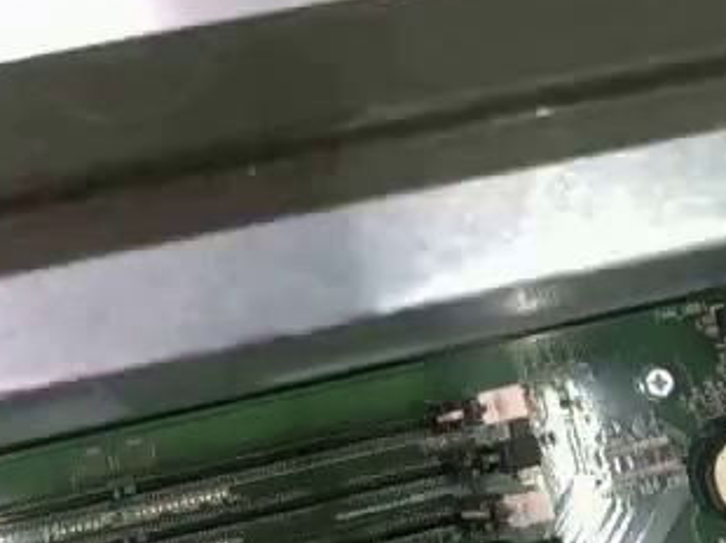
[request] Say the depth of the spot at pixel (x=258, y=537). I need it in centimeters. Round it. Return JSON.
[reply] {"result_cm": 17}
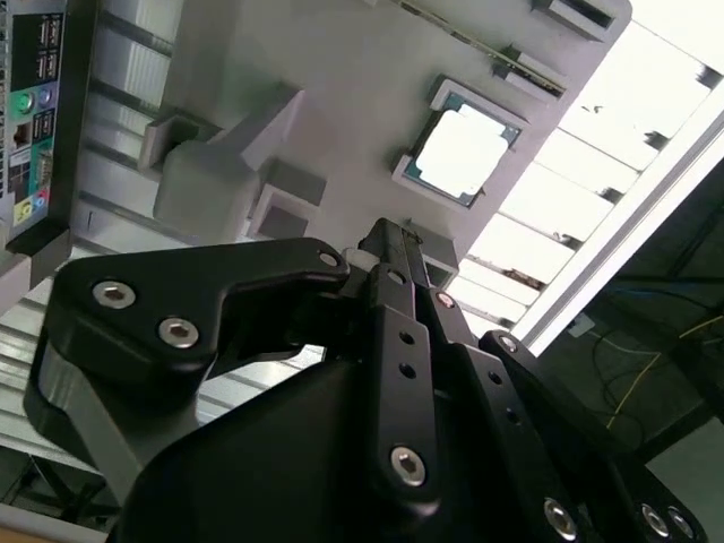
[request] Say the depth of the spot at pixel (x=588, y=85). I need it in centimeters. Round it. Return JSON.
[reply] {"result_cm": 26}
